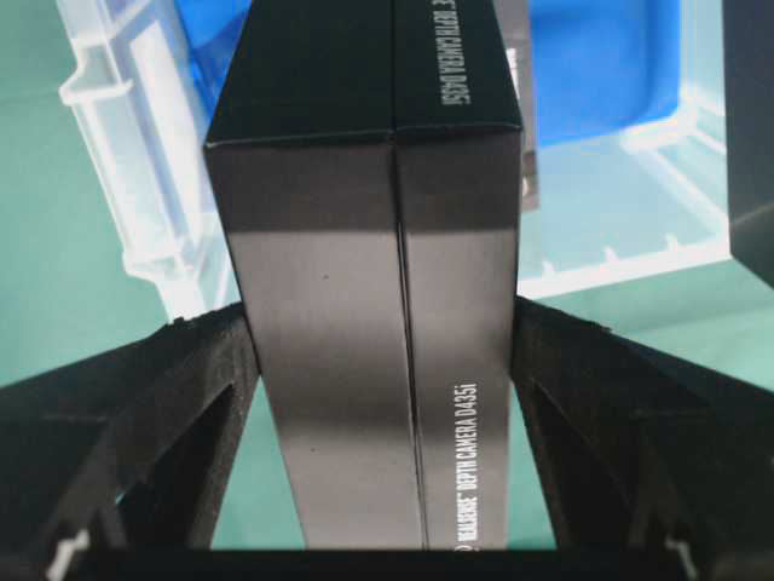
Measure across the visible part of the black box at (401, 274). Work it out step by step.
Actual size ≈ 4.9 cm
Edge pixels: (237, 274), (517, 274)
Apparent size = 517 − 237 = 280 px
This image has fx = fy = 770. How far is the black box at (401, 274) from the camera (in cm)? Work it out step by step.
Depth = focal length × actual size / apparent size = 770 × 4.9 / 280 = 13.5 cm
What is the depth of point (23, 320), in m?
0.508
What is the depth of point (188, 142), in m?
0.386
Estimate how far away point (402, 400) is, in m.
0.155
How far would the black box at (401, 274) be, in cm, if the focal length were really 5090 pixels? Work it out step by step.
Depth = focal length × actual size / apparent size = 5090 × 4.9 / 280 = 89.1 cm
